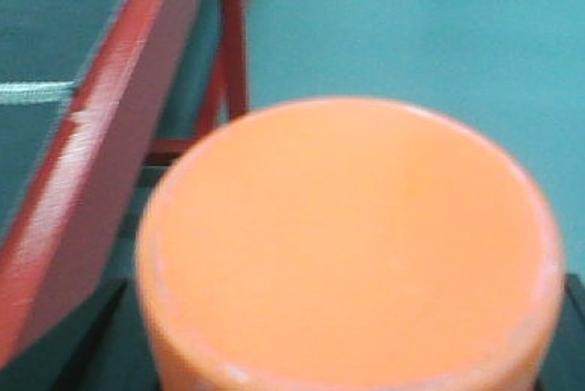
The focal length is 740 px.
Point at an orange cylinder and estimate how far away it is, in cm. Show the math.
Location: (349, 266)
Opposite edges: (140, 301), (561, 301)
Size in pixels = 561 - 140 = 421 px
Physical size ~ 4.6 cm
Depth = focal length * physical size / size in pixels = 740 * 4.6 / 421 = 8.1 cm
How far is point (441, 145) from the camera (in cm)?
9.9
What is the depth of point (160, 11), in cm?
72.5
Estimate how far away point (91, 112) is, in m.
0.59
